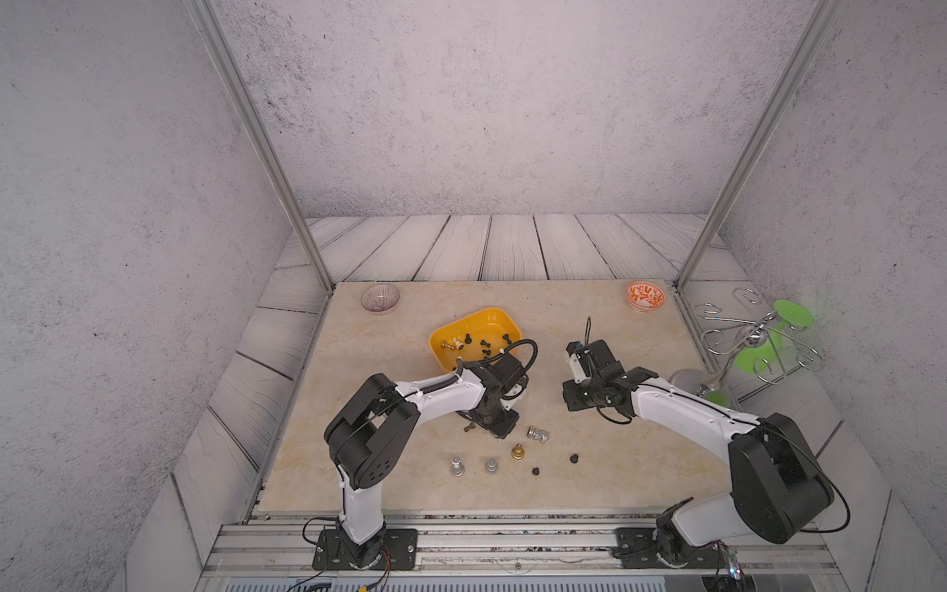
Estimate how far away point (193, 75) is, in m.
0.702
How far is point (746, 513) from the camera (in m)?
0.464
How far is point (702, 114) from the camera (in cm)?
87.3
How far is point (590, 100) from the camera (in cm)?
85.2
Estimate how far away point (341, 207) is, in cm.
105.9
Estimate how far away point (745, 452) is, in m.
0.439
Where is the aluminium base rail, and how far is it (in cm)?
(525, 542), 75.9 cm
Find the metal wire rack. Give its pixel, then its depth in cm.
(750, 329), 75.4 cm
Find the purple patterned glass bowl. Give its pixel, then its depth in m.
(380, 297), 1.167 m
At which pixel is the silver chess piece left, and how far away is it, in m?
(456, 470), 0.837 m
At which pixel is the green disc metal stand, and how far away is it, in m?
(761, 340), 0.746 m
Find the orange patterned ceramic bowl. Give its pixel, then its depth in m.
(645, 297), 1.166 m
